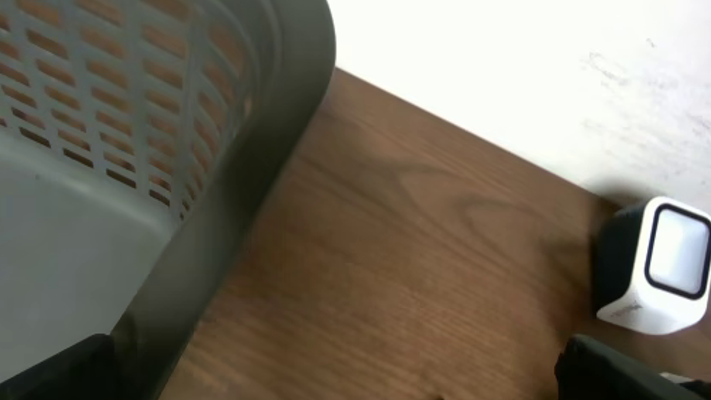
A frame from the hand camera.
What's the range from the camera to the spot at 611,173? About 0.536m
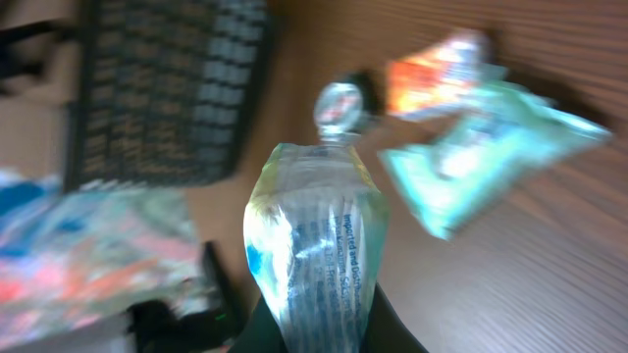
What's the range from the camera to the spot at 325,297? About 0.063m
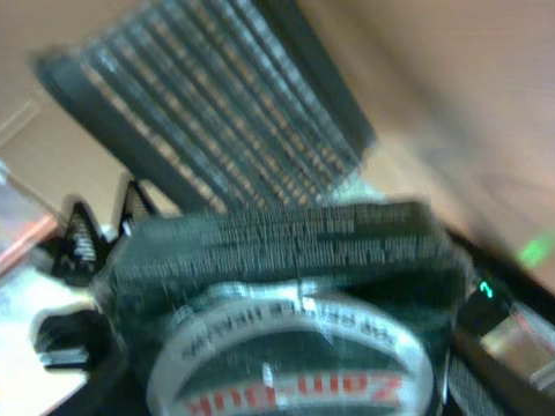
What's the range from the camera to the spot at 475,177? About 0.370m
